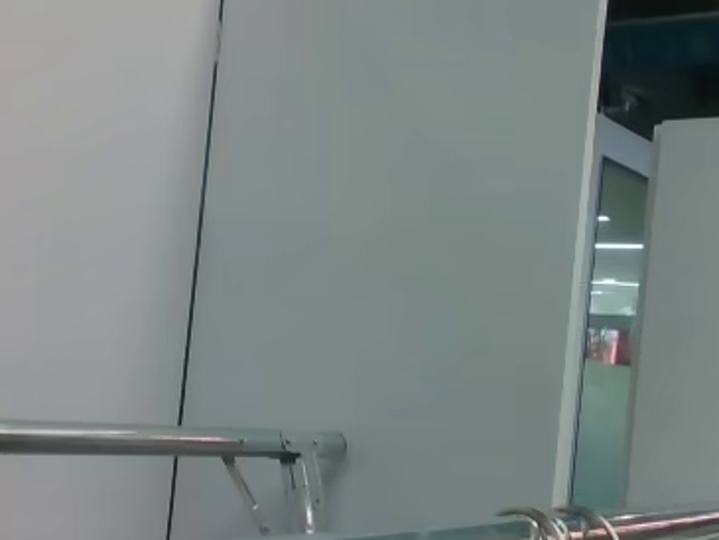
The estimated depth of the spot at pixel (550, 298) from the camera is 36.2 inches.
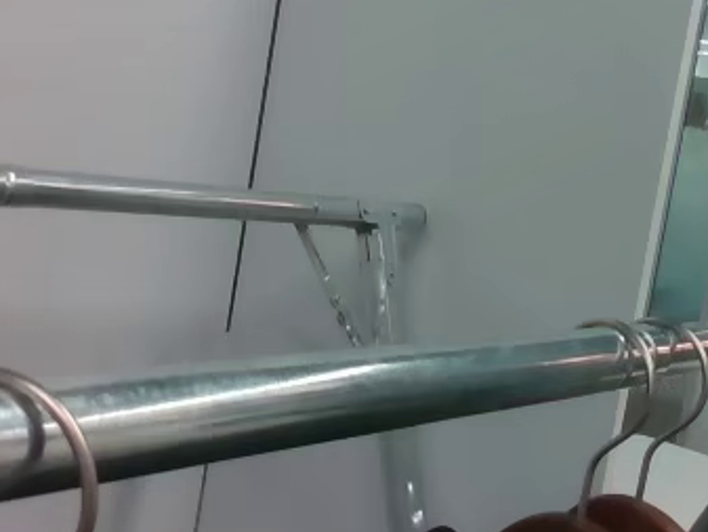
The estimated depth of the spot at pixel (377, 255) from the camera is 38.6 inches.
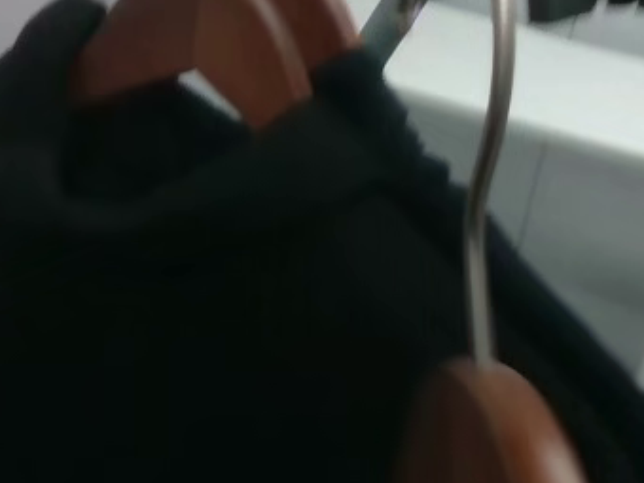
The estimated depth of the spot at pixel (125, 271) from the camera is 18.3 inches.
